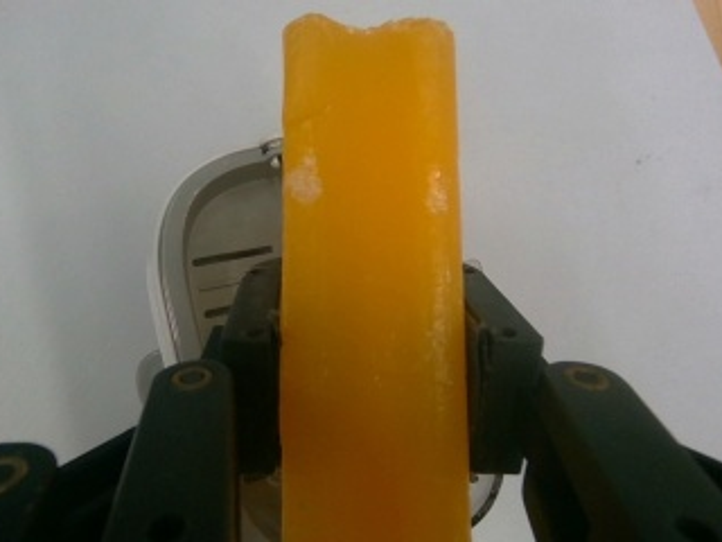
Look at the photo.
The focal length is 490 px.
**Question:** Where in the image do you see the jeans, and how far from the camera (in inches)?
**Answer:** jeans not visible

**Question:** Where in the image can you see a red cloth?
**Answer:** not in view

